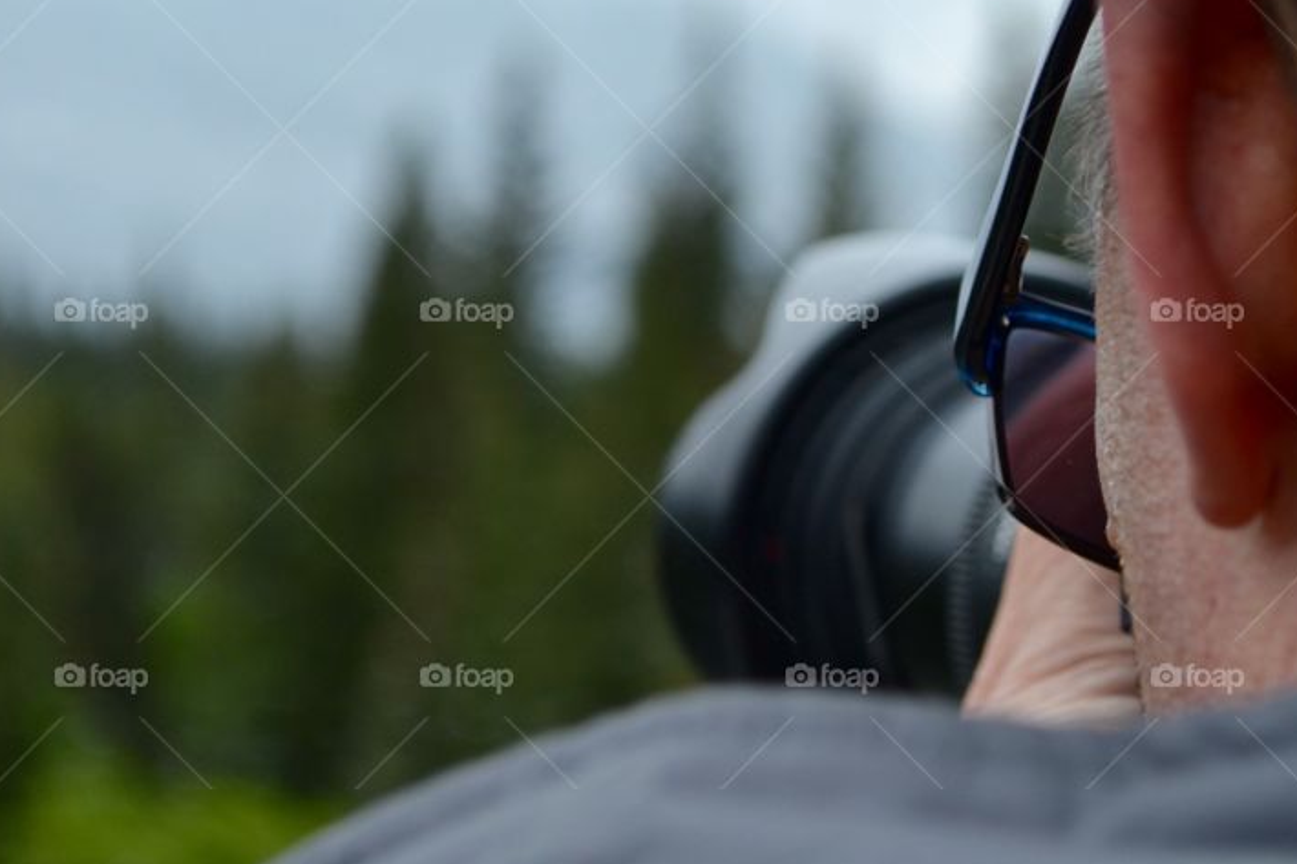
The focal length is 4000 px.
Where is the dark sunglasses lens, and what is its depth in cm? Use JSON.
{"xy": [1051, 435], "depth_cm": 42.2}
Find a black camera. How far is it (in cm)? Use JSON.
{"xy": [846, 483], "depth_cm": 51.8}
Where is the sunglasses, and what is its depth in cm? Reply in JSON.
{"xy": [1038, 329], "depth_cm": 43.0}
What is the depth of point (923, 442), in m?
0.511
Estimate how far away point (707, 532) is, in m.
0.522
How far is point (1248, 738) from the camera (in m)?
0.266
